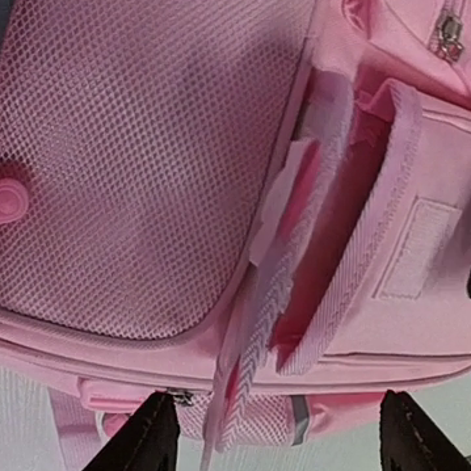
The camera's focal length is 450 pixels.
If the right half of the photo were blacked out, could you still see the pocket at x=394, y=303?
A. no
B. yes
A
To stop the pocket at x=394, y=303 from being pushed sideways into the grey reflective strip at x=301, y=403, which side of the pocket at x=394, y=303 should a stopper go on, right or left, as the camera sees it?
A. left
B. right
A
